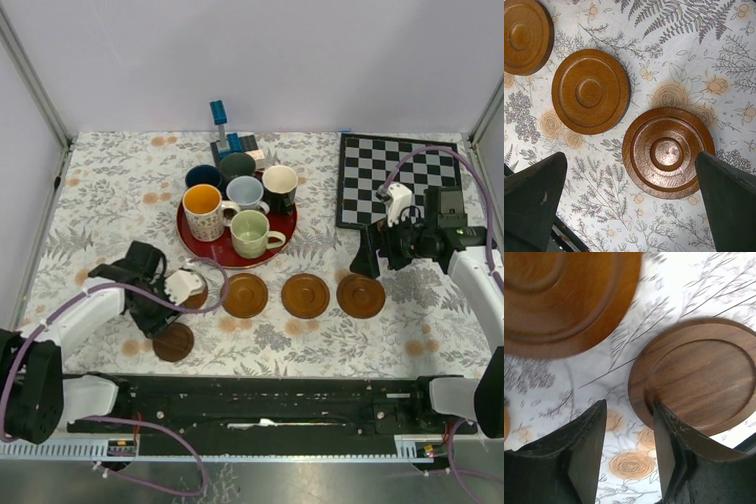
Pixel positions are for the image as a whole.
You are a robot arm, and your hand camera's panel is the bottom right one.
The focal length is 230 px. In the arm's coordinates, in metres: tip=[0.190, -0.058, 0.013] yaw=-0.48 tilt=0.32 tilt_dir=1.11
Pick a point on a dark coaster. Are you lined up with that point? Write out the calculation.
Dark coaster: at (700, 375)
Going straight down, the gripper lands at: (629, 405)
Gap right in the picture ~ 0.043 m
Gap up in the picture ~ 0.025 m
Picture right, in the arm's axes = (cos(yaw), sin(yaw)) = (cos(-0.48), sin(-0.48)) = (0.887, -0.462)
Picture up, in the arm's axes = (-sin(yaw), cos(yaw)) = (0.462, 0.887)
Move = gap right * picture right + gap up * picture up = 0.043 * (0.887, -0.462) + 0.025 * (0.462, 0.887) = (0.050, 0.002) m
Goal = tip + move = (0.190, -0.058) + (0.050, 0.002) = (0.240, -0.056) m
Length of the move = sqrt(0.050**2 + 0.002**2) = 0.050 m
Lined up (within 0.02 m)? 0.050 >= 0.02, so no
